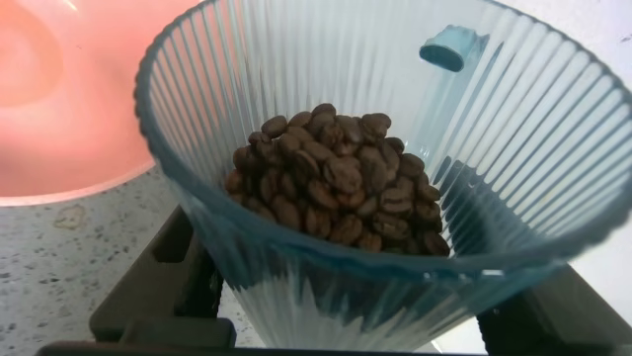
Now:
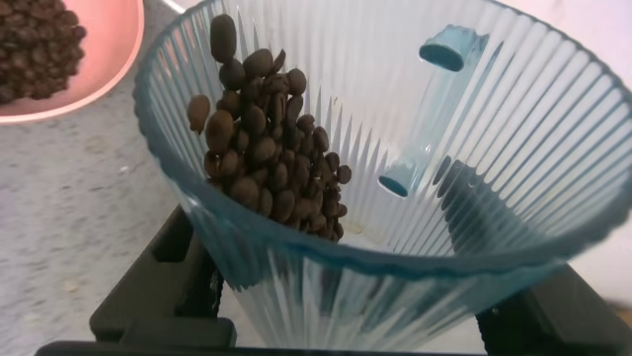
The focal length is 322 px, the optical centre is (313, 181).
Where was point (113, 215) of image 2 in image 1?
[63, 322]
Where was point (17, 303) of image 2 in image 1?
out of view
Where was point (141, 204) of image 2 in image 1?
hidden
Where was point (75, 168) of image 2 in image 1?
[33, 247]
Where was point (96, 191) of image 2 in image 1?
[52, 283]
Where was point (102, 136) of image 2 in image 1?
[87, 207]
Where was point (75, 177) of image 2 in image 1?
[28, 260]
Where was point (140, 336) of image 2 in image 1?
on the gripper
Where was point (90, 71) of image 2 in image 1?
[111, 128]
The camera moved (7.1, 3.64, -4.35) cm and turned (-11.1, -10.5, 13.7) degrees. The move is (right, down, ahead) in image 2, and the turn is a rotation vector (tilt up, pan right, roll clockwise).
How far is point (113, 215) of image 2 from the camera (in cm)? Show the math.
In image 1: (63, 322)
Lens distortion: small
Without the rotation = (63, 322) rotated by (11.1, 10.5, -13.7) degrees = (185, 282)
Parallax in x = 185 - 113 = 72 px
Pixels from centre = 185 - 313 = -128 px
Depth = (focal length * move right - pixels from centre * move ahead) / parallax = (322 * 7.1 - (-128) * (-4.35)) / 72 = (2286.2 - 556.8) / 72 = 1729.4 / 72 = 24.0 cm
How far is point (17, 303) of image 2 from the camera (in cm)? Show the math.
In image 1: out of view, so can't triangulate
Depth by eye ~ 20.0 cm
